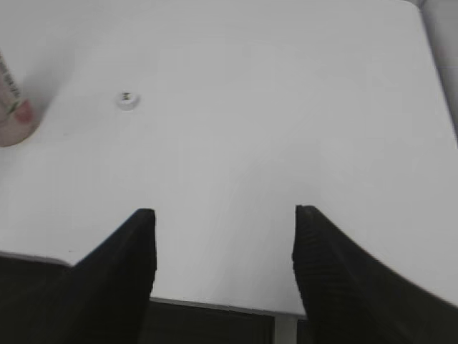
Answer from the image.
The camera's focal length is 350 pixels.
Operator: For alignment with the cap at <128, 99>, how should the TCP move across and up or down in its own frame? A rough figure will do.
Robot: To center the cap at <128, 99> on the tool axis, the gripper moves 13 centimeters to the left and 5 centimeters down.
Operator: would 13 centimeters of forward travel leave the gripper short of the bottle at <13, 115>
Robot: yes
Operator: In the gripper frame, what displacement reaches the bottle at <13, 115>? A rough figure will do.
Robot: Shift 24 centimeters to the left, 5 centimeters down and 30 centimeters forward.
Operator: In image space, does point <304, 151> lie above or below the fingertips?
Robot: In the image, point <304, 151> is above the fingertips.
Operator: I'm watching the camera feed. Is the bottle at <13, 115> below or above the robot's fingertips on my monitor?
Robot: In the camera image, the bottle at <13, 115> is above the robot's fingertips.
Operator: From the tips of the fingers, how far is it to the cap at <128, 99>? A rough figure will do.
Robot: Distance is 40 centimeters.
